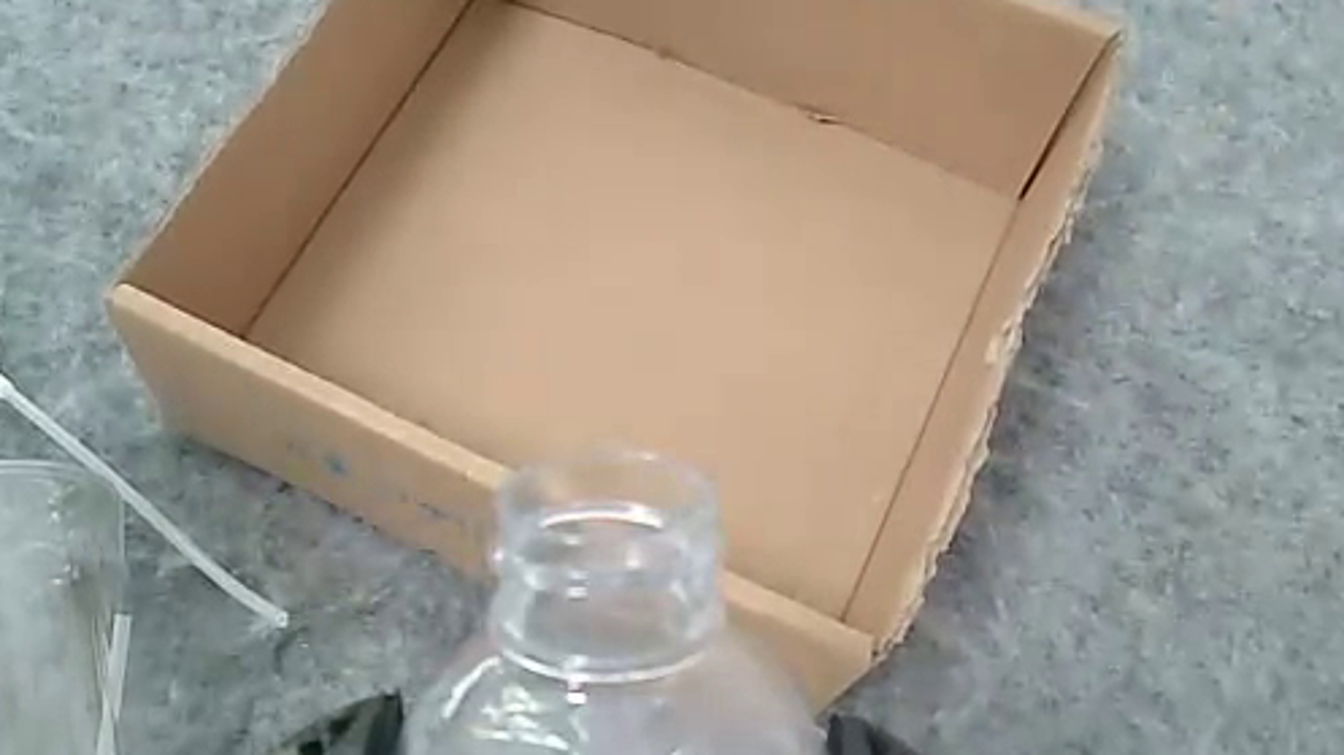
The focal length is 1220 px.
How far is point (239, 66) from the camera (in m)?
0.34
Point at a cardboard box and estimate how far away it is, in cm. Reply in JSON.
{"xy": [699, 179], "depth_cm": 31.7}
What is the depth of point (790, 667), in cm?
22.0
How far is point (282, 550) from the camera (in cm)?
27.2
